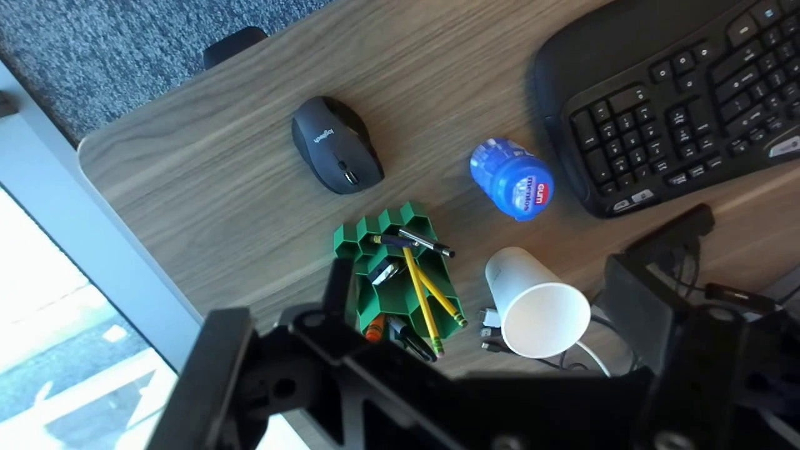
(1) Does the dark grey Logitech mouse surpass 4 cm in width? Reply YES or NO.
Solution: YES.
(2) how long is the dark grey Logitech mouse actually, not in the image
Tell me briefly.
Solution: 10.1 cm end to end.
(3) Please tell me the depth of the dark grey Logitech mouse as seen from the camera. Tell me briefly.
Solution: About 43.0 cm from the camera.
